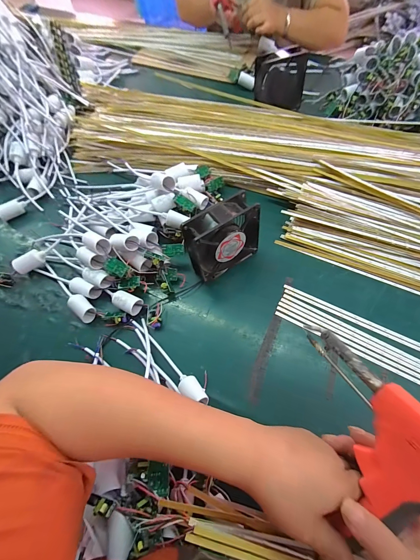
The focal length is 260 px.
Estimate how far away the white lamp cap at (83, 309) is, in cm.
43.1
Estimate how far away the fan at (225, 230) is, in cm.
42.9
